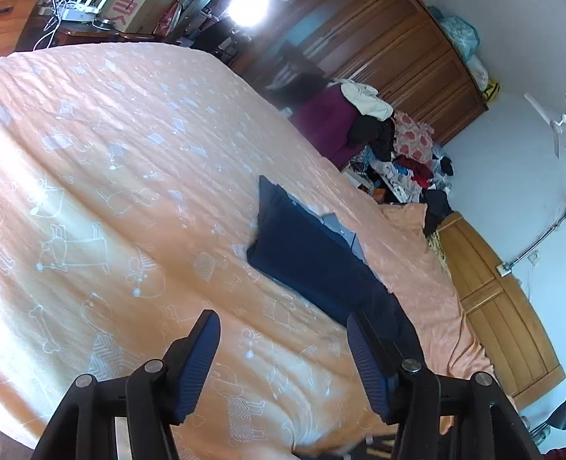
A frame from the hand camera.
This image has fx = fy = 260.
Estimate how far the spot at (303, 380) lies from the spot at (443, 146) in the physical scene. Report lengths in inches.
113.7
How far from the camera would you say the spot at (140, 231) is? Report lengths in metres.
0.200
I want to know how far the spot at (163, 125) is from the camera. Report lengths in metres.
0.360
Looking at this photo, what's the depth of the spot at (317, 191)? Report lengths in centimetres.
80.6
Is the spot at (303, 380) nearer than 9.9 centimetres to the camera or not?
No.
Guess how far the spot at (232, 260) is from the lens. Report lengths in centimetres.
28.4
